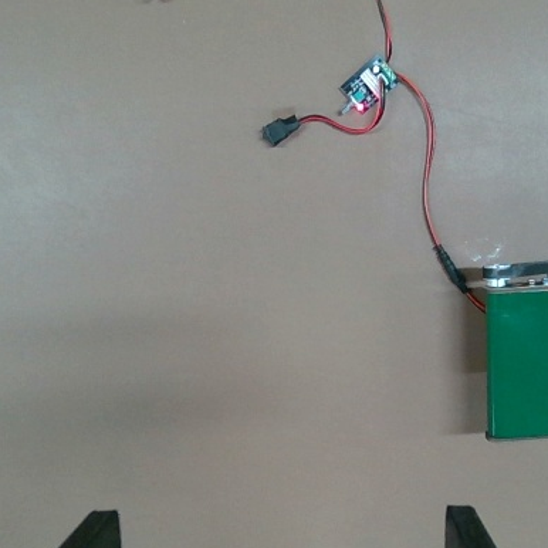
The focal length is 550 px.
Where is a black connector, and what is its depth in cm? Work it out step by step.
Pixel: (280, 128)
Edge pixels: (265, 138), (297, 120)
Span in pixels = sqrt((297 - 265)**2 + (138 - 120)**2) = 37 px
Physical span ~ 3.8 cm
Distance = focal length * physical span / span in pixels = 550 * 3.8 / 37 = 56.5 cm
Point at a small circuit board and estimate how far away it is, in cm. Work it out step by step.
Pixel: (375, 78)
Edge pixels: (341, 110), (388, 67)
Span in pixels = sqrt((388 - 341)**2 + (110 - 67)**2) = 64 px
Physical span ~ 6.2 cm
Distance = focal length * physical span / span in pixels = 550 * 6.2 / 64 = 53.3 cm
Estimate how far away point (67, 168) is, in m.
0.575
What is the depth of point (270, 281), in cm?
59.7
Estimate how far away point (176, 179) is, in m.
0.577
